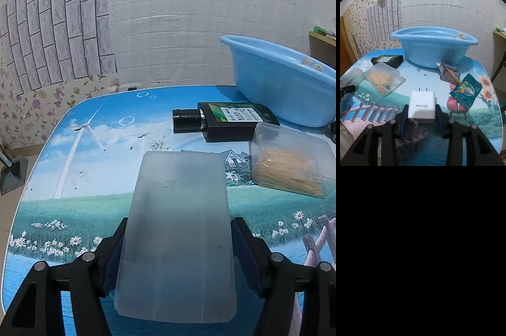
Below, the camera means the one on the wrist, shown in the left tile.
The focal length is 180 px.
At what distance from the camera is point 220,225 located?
3.78 inches

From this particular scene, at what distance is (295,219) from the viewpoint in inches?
4.59

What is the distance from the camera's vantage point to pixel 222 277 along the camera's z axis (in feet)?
0.253

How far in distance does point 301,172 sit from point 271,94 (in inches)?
4.85

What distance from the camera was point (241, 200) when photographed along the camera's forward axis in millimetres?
134

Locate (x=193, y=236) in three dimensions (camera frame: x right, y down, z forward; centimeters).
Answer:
(1.4, 3.8, 9.3)

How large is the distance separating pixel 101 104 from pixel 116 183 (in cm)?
17.7

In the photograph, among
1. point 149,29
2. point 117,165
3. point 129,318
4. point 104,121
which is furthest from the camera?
point 149,29

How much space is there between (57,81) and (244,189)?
0.952 metres

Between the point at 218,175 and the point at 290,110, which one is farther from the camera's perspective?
the point at 290,110

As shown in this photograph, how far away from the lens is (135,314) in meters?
0.068

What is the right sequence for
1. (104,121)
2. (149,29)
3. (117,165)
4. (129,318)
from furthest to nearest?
(149,29)
(104,121)
(117,165)
(129,318)

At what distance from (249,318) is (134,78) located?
0.851m

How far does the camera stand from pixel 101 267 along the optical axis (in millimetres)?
69

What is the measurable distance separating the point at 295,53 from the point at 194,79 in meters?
0.526

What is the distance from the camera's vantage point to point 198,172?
0.391 feet

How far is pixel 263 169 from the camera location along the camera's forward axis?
132mm

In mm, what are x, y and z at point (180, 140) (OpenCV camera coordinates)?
(13, -30, 190)

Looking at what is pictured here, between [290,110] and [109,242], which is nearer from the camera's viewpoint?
[109,242]

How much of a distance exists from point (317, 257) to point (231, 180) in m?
0.104

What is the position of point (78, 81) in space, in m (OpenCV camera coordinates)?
(-0.436, -0.415, 0.719)

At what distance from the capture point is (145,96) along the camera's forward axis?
0.273 metres

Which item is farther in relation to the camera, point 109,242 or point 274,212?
point 274,212
